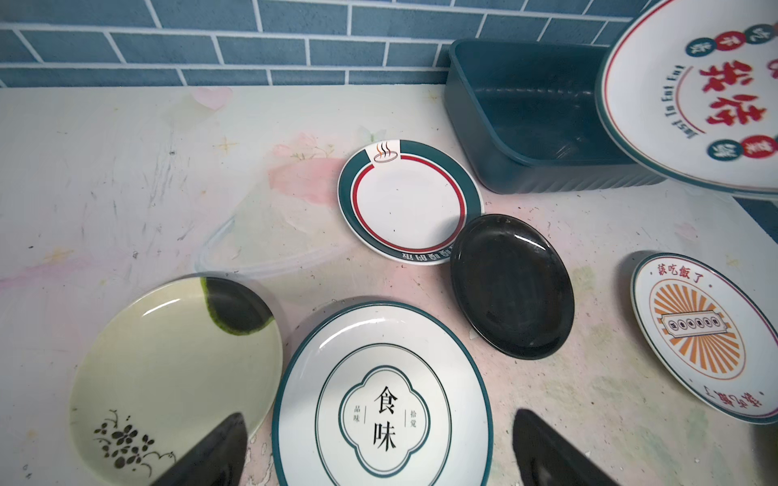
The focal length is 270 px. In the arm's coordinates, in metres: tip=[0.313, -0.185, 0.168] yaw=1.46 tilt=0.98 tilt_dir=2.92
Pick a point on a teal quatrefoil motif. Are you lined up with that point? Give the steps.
Teal quatrefoil motif: pixel (385, 421)
Going straight down, the gripper lands at: (345, 427)
Offset right in the picture ≈ 0.035 m
Offset up in the picture ≈ 0.004 m
Picture right, in the arm's axes = (cos(yaw), sin(yaw)) = (cos(1.46), sin(1.46)) = (0.111, 0.994)
Picture up, in the arm's axes = (-sin(yaw), cos(yaw)) = (-0.994, 0.111)
Move = offset right × picture right + offset up × picture up = 0.035 × (0.111, 0.994) + 0.004 × (-0.994, 0.111) = (0.000, 0.035) m
New position = tip + move = (0.313, -0.185) + (0.000, 0.035) = (0.313, -0.150) m
Length of the move = √(0.000² + 0.035²) = 0.035 m
Lined up (within 0.02 m)? 0.035 ≥ 0.02, so no
